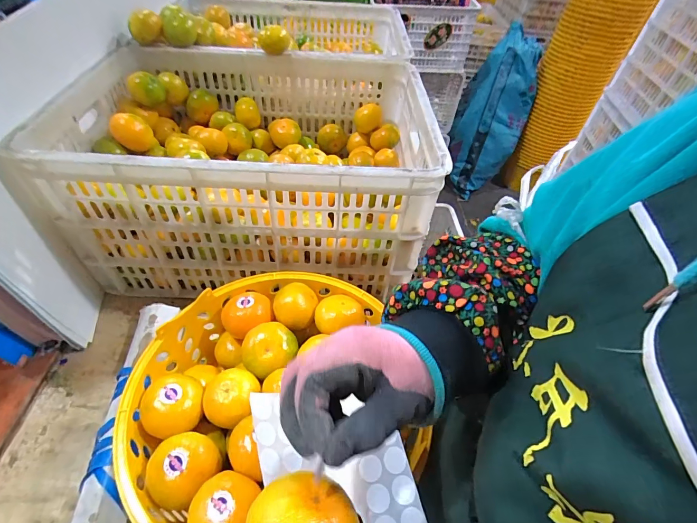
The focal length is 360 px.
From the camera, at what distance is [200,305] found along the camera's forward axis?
466mm

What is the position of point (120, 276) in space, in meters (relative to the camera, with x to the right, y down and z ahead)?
(-0.414, 0.027, 0.644)

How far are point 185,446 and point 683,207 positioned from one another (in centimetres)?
43.6

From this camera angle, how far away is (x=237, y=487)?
1.095ft

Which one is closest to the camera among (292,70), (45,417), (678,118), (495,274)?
(678,118)

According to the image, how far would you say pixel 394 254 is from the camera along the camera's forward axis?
0.612 m

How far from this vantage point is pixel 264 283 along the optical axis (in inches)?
19.91

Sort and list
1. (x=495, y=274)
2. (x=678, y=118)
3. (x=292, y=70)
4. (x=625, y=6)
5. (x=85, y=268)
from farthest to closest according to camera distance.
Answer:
(x=625, y=6)
(x=292, y=70)
(x=85, y=268)
(x=495, y=274)
(x=678, y=118)

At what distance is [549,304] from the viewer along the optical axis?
258mm

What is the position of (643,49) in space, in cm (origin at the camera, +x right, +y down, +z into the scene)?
(72.6, -52.2, 90.0)

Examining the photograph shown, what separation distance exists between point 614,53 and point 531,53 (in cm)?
39.9

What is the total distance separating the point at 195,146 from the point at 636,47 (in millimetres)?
1089

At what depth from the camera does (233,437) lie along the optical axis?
1.217 feet

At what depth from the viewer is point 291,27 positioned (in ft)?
3.739

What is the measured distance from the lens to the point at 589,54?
1.707m

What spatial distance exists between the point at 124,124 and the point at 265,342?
46.7 centimetres

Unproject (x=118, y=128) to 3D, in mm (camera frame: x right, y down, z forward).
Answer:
(-391, -225, 607)

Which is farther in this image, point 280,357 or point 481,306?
point 280,357

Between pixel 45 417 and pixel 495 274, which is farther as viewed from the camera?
pixel 45 417

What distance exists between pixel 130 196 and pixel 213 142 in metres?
0.249

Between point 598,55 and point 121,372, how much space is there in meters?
2.232

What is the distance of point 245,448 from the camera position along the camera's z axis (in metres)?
0.361

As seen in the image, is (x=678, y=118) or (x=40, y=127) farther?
(x=40, y=127)
